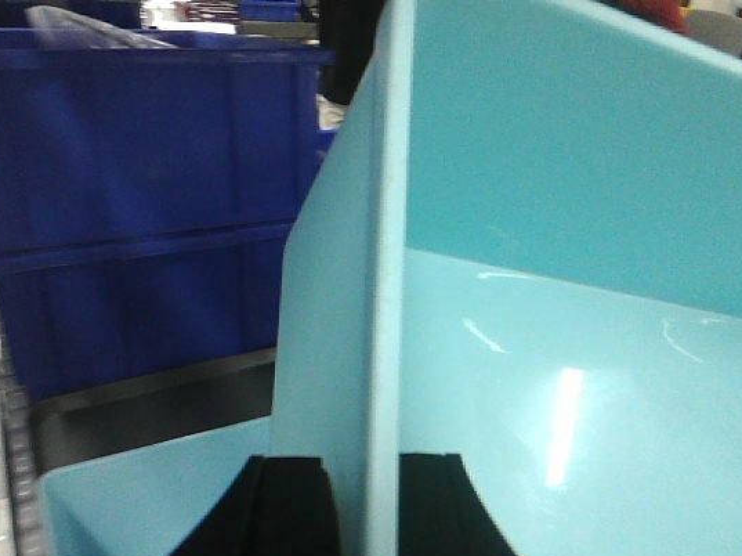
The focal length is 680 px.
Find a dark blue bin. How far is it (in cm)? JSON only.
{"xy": [111, 144], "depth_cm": 60.3}
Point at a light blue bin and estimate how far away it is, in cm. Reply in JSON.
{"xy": [543, 266], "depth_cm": 23.7}
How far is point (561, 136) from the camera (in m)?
0.197
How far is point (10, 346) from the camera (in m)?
0.664
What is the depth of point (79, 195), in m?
0.605
